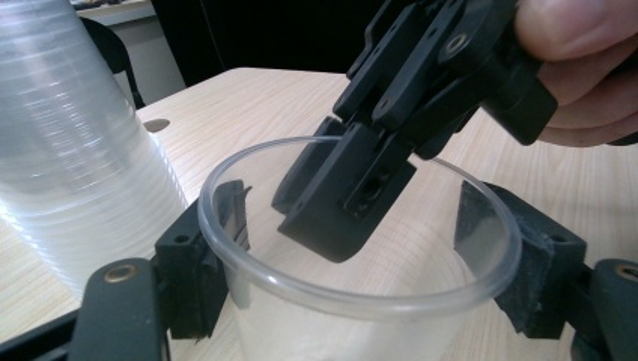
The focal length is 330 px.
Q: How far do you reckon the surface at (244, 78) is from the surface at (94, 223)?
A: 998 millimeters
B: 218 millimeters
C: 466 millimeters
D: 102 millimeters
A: C
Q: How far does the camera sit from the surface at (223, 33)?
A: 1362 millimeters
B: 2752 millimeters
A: A
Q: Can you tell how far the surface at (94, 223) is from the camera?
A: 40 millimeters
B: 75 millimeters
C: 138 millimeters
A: C
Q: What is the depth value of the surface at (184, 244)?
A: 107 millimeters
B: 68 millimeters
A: B
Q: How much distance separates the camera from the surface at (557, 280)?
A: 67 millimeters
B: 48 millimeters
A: A
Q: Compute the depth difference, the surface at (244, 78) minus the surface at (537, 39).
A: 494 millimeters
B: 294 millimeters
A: A
